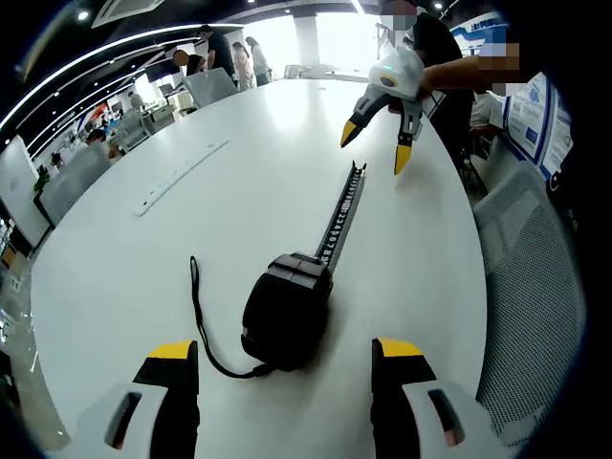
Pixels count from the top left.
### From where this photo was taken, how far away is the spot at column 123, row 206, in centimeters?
34.3 cm or so.

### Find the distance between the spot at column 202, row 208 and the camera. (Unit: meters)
The camera is 0.300 m from the spot at column 202, row 208.

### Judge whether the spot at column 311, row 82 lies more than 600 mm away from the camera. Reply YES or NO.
YES

